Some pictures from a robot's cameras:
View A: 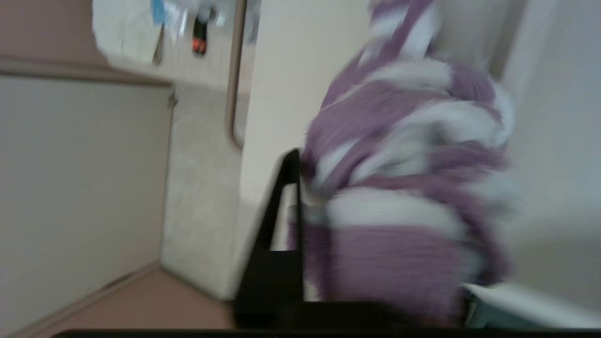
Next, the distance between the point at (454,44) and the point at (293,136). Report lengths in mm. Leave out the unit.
167
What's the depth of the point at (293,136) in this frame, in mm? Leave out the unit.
323
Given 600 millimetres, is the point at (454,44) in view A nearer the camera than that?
yes
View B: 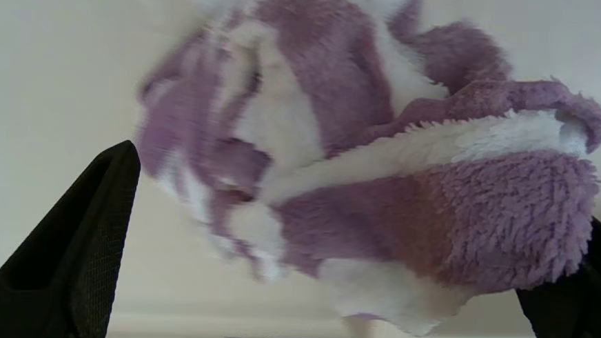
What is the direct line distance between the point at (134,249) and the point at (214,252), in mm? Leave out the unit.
48
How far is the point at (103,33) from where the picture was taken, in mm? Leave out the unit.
227
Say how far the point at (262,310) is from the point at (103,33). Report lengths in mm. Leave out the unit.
186
